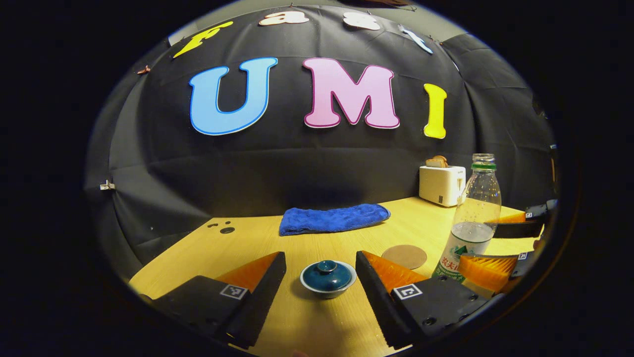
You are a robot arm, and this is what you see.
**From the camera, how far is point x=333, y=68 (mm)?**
427mm, roughly.

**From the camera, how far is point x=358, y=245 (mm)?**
353mm, roughly.

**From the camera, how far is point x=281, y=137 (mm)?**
486mm, roughly.

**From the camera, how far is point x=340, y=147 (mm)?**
531mm, roughly.

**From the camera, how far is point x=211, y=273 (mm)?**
221mm, roughly.

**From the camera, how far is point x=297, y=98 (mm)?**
451mm, roughly.

